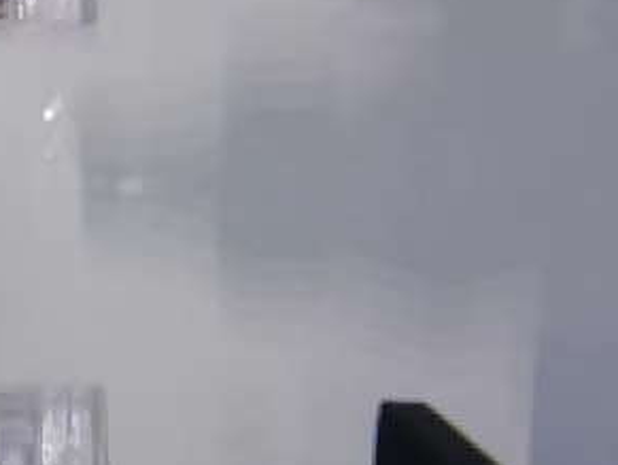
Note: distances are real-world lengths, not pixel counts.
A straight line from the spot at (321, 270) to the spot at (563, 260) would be 0.054 m long.
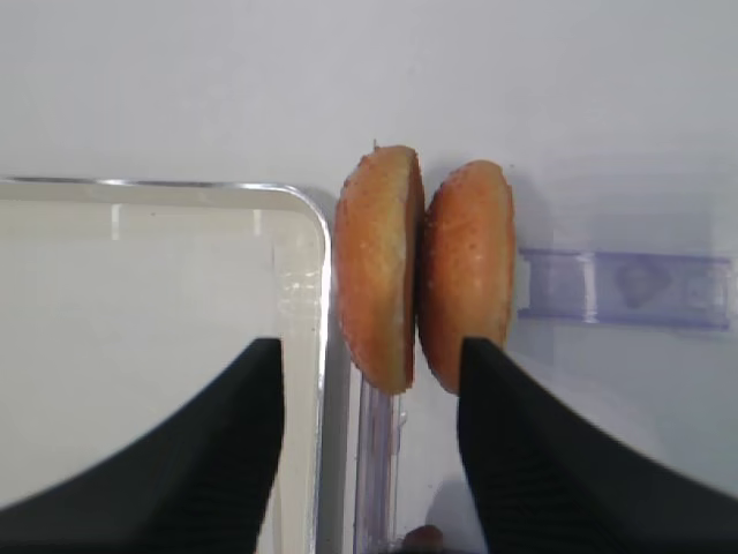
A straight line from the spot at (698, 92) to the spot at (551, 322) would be 0.125 m long.
